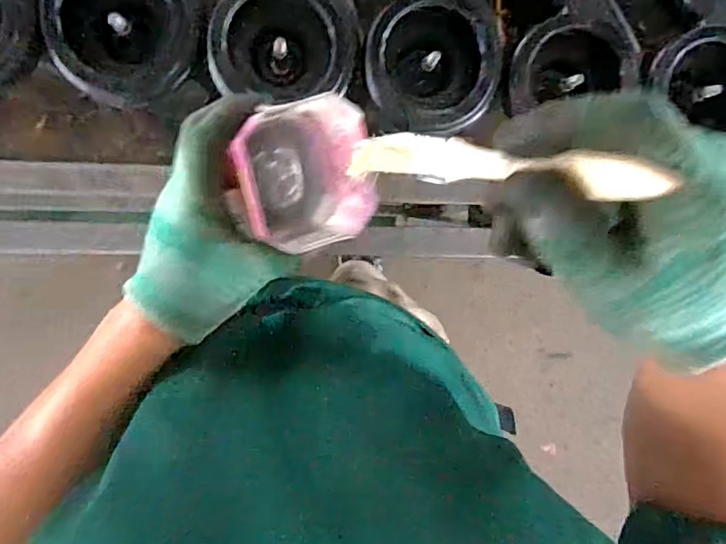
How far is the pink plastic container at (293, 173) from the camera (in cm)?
36.2
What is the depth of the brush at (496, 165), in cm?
22.9
